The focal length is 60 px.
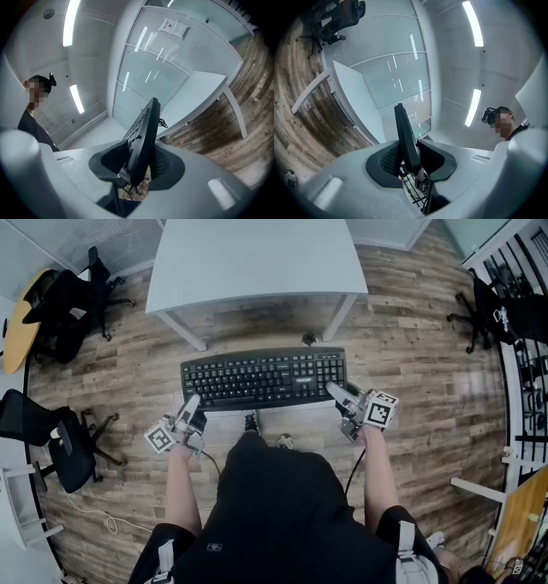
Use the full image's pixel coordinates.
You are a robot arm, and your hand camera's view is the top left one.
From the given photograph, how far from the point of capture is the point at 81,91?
2116 mm

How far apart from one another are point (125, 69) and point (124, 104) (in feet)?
3.806

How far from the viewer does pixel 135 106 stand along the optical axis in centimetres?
208.5

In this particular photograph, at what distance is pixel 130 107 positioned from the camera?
224.5 cm

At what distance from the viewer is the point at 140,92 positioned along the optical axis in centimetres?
172.8

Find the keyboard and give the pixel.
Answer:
[143,137]

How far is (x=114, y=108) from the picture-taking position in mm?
2828

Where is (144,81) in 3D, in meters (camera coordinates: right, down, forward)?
(0.176, -0.652, 1.504)

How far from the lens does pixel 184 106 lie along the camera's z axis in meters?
0.535

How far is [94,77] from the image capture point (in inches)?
89.95

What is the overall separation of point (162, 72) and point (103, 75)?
6.800 feet

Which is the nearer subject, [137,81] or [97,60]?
[137,81]

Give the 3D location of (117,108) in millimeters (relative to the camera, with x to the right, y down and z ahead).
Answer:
(-890, 9, 2725)

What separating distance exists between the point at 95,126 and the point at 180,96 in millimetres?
3660

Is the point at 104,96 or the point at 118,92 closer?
the point at 118,92

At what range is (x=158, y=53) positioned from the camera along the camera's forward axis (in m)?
1.023

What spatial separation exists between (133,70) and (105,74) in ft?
3.979

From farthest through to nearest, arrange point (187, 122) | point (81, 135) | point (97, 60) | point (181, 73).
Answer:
point (81, 135)
point (97, 60)
point (181, 73)
point (187, 122)

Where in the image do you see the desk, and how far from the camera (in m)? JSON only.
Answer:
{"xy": [192, 96], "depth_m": 0.480}
